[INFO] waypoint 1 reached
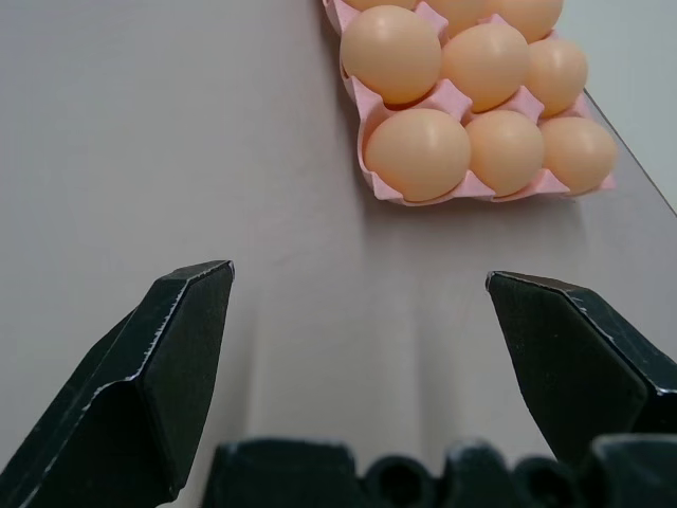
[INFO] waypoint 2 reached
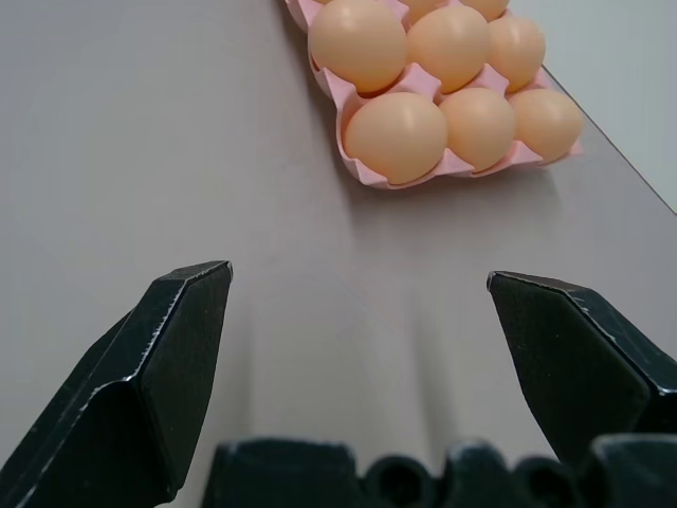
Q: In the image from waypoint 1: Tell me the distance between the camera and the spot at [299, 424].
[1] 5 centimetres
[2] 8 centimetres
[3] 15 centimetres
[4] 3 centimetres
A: [3] 15 centimetres
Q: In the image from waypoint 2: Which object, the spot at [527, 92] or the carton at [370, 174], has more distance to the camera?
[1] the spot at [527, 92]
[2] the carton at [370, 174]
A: [1] the spot at [527, 92]
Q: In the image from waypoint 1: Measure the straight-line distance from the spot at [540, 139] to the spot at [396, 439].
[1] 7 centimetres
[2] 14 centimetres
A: [2] 14 centimetres
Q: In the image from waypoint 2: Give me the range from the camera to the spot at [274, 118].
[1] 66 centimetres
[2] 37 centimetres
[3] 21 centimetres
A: [3] 21 centimetres
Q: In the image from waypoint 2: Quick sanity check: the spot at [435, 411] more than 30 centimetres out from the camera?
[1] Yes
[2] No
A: [2] No
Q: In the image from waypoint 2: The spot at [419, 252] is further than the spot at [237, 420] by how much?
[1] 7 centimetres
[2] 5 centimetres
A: [2] 5 centimetres
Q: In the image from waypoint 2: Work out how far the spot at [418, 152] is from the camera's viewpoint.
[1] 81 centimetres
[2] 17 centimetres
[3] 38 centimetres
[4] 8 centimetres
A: [2] 17 centimetres
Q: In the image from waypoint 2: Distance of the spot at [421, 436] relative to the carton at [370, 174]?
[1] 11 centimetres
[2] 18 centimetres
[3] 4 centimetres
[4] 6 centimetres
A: [1] 11 centimetres
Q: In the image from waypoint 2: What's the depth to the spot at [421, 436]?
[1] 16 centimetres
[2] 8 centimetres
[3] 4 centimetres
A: [1] 16 centimetres
